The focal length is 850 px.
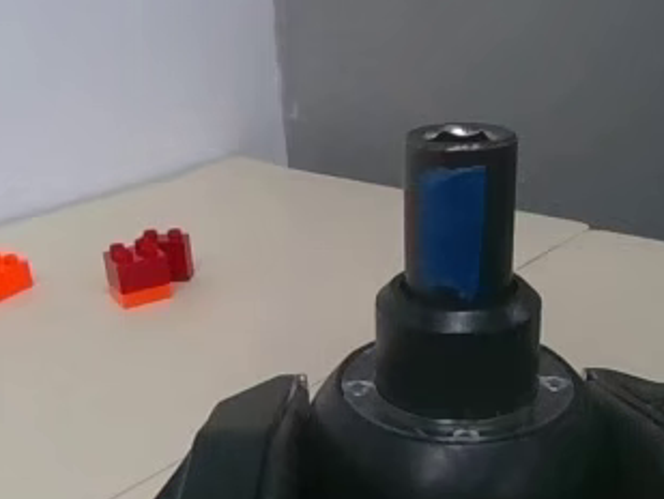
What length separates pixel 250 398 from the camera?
0.295 feet

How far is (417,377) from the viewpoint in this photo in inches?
3.14

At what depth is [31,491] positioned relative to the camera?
331mm

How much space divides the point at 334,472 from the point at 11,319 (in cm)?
45.7

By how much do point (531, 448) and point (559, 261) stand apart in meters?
0.460

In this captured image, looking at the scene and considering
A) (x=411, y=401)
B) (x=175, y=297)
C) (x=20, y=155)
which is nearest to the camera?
(x=411, y=401)

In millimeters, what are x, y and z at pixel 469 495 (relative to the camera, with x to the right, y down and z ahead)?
(12, 22, 75)

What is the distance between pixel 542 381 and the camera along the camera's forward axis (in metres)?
0.086

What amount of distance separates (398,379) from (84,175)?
703 millimetres

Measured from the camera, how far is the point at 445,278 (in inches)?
3.10

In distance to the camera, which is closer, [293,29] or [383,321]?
[383,321]

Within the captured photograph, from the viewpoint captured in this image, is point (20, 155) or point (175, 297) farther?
point (20, 155)

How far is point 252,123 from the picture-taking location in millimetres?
858

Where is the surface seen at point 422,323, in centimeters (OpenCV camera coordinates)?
(0.8, 0.7, 7.9)

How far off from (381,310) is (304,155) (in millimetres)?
800

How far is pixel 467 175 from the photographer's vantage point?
7.7 cm

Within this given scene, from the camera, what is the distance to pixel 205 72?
2.666 ft

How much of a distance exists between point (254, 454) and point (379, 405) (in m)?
0.014

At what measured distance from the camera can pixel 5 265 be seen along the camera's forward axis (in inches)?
20.94

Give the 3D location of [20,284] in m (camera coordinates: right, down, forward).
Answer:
(-0.194, 0.023, 0.539)

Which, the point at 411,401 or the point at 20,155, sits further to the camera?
the point at 20,155

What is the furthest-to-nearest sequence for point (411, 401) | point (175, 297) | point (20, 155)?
point (20, 155) > point (175, 297) > point (411, 401)
